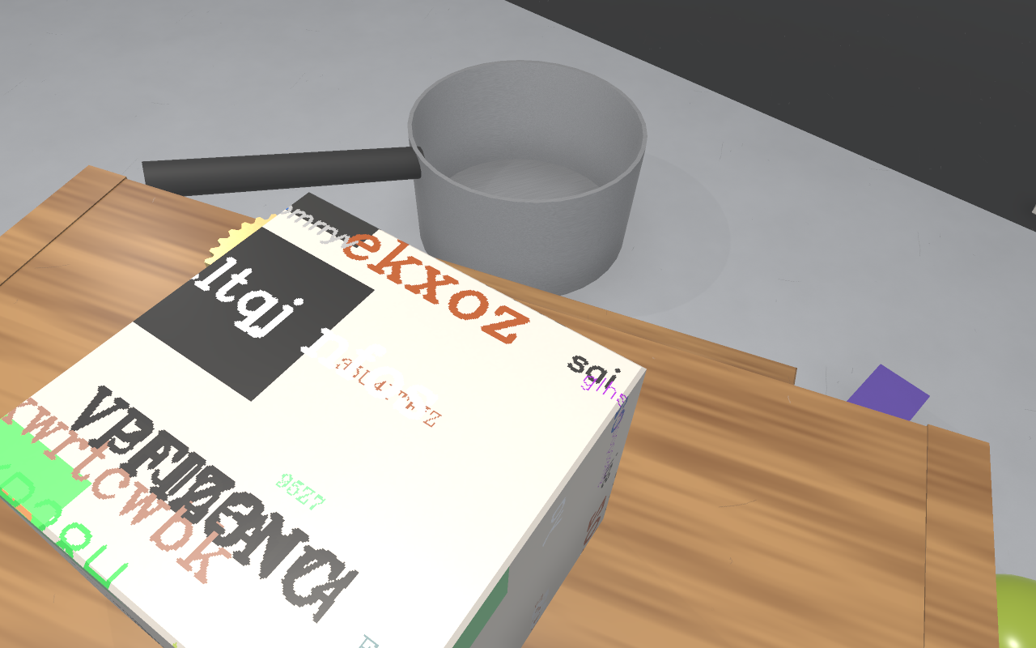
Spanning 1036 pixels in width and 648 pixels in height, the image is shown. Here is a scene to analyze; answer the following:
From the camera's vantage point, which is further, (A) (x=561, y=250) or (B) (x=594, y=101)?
(B) (x=594, y=101)

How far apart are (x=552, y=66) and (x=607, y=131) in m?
0.066

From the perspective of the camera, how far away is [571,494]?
0.411 feet

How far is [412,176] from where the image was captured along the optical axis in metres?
0.503

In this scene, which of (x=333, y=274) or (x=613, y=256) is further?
(x=613, y=256)

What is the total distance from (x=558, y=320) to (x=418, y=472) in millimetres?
111

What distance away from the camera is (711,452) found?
19.4 centimetres

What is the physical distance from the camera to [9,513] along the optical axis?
6.89 inches

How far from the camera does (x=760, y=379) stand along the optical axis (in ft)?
0.688

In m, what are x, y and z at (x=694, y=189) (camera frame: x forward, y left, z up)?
(0.634, -0.151, 0.116)

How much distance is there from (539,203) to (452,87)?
157 millimetres

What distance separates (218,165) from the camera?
446 mm

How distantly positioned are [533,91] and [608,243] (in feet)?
0.498

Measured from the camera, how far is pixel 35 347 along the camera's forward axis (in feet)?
0.678

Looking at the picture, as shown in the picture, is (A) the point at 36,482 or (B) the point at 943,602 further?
(B) the point at 943,602

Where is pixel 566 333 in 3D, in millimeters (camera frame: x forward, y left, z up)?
(136, -9, -2)

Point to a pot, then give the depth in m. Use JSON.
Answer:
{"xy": [490, 151], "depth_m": 0.633}

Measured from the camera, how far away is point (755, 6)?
84.76 inches
